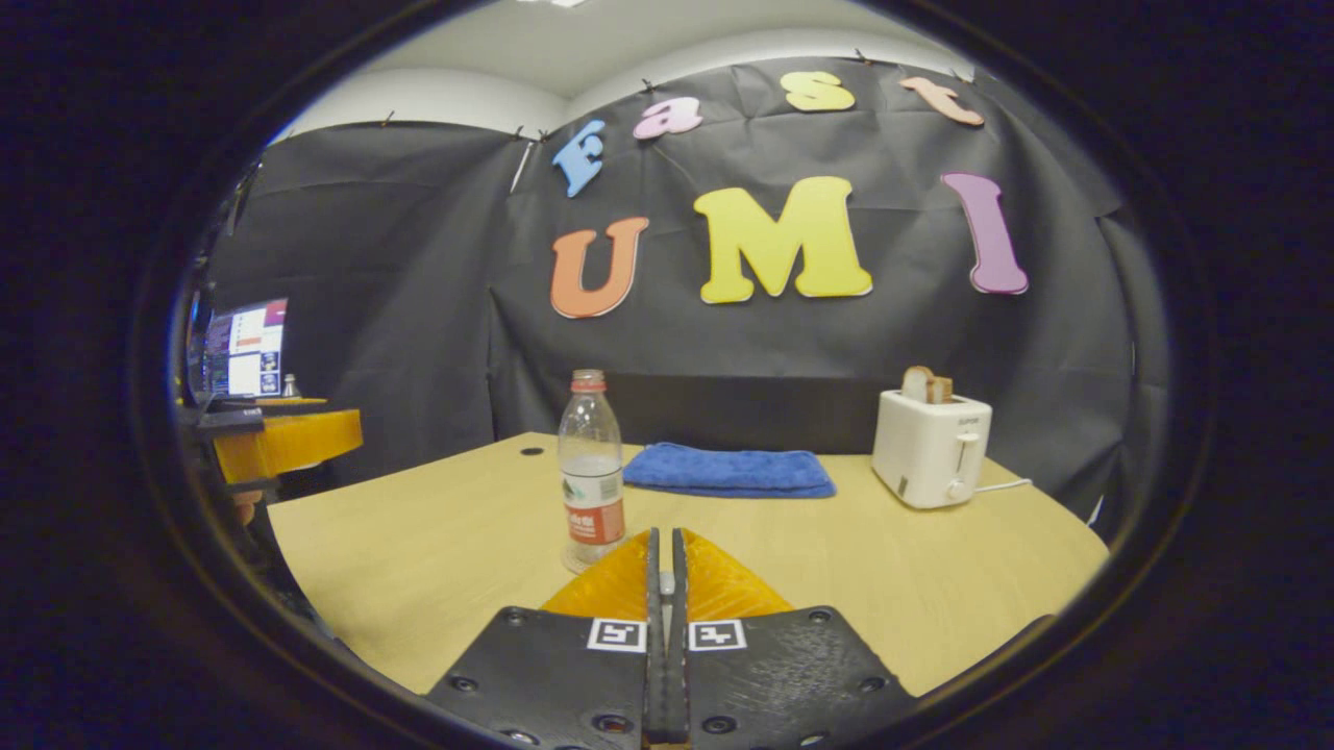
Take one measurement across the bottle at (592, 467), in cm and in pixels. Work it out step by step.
Physical size ≈ 5.9 cm
Edge pixels: (561, 469), (622, 466)
Size in pixels = √((622 − 561)² + (469 − 466)²) = 61 px
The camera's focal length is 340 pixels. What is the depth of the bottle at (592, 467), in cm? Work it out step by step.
Distance from the camera = focal length × physical size / size in pixels = 340 × 5.9 / 61 = 32.9 cm
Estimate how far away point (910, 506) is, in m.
0.357
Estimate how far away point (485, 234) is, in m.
0.981
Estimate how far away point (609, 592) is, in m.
0.086
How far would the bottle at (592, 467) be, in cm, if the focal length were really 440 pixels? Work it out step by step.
Distance from the camera = focal length × physical size / size in pixels = 440 × 5.9 / 61 = 42.6 cm
